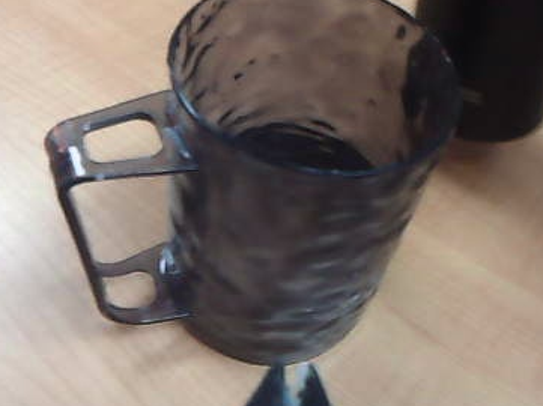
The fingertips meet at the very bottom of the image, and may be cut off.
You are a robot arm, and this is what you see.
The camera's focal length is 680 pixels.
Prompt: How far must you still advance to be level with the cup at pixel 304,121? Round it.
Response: Around 14 cm forward.

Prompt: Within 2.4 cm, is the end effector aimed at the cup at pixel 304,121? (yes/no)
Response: no

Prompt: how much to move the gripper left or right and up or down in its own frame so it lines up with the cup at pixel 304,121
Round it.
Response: It's 1 cm left and 4 cm down.

